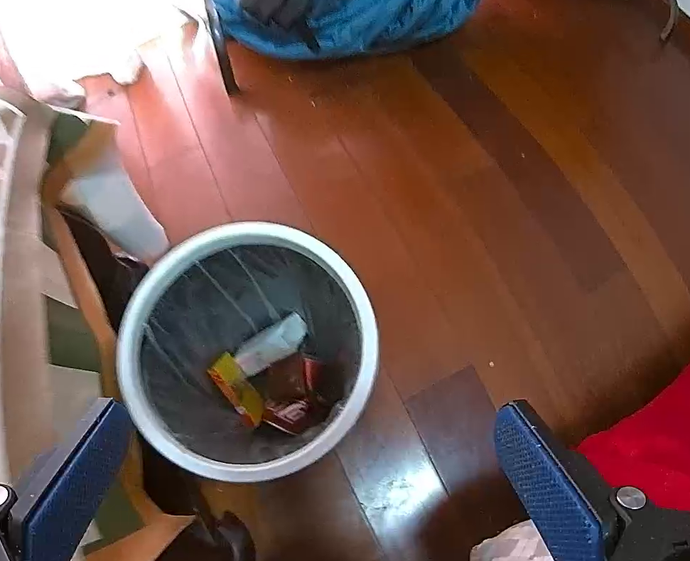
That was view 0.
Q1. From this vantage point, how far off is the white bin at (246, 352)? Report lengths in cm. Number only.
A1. 60.2

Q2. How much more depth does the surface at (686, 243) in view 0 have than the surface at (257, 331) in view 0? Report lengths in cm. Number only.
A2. 10.1

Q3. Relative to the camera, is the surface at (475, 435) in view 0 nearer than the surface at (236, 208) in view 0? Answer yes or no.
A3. yes

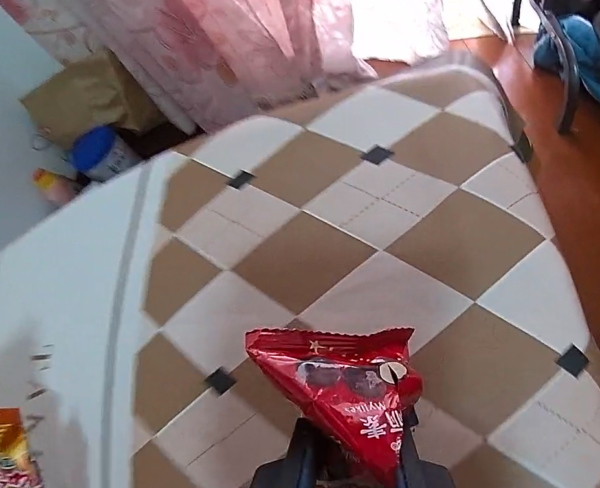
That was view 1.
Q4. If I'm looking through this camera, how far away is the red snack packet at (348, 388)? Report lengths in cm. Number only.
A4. 10.0

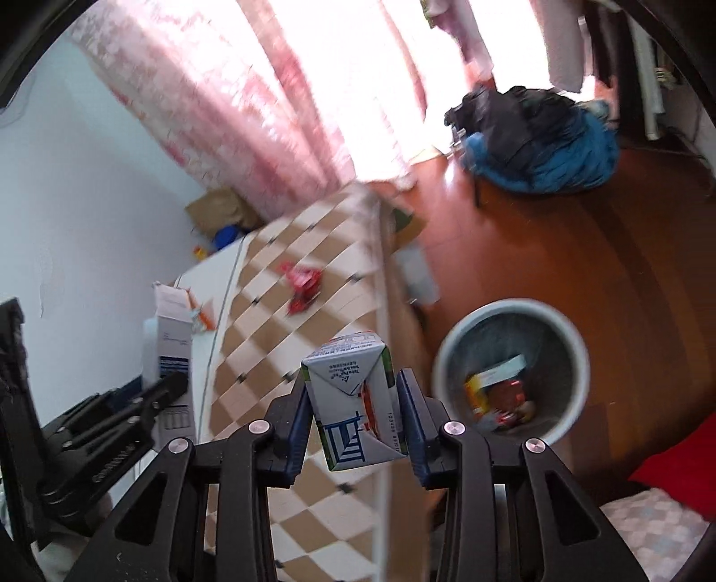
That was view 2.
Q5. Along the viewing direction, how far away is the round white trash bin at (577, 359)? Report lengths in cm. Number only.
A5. 32.0

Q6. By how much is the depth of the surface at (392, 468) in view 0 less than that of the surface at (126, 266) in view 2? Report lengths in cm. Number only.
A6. 17.8

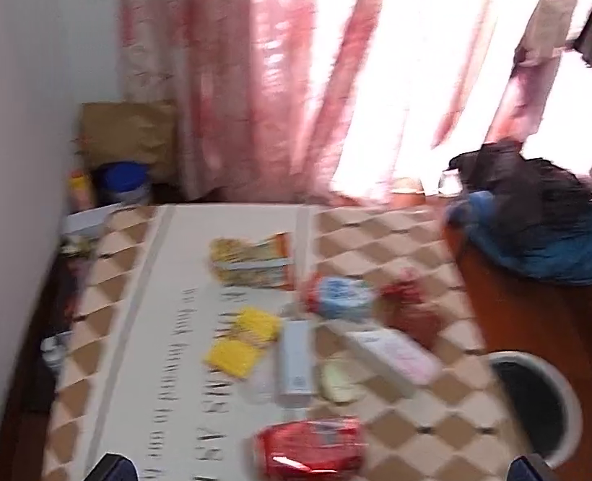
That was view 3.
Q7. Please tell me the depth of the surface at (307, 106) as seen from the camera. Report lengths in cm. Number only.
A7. 124.3

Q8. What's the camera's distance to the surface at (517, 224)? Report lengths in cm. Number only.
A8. 120.3

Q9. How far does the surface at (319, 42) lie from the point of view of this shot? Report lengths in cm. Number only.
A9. 115.3

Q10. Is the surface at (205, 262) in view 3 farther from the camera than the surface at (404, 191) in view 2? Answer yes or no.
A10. no

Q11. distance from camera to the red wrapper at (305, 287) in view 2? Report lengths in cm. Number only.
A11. 33.6

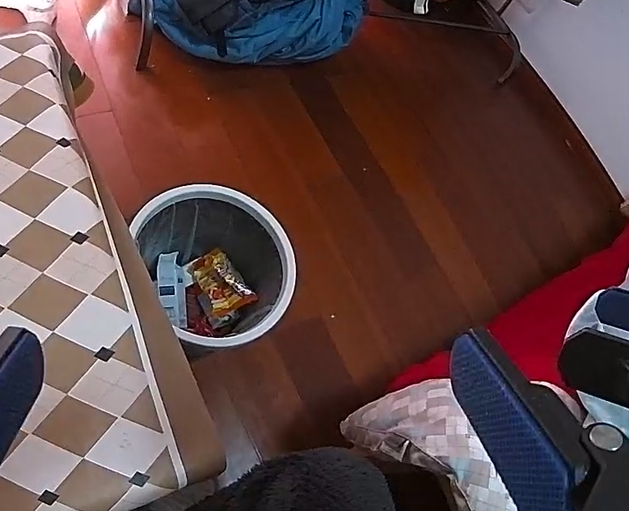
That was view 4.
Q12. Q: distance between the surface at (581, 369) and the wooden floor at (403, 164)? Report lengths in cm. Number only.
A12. 125.5

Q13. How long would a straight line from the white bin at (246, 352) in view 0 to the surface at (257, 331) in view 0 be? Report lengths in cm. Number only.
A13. 3.7

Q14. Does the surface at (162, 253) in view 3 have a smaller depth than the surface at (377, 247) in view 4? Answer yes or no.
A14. yes

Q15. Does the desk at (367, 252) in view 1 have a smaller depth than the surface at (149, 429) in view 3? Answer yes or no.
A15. yes

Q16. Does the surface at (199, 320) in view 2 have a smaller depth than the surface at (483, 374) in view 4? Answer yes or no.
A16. no

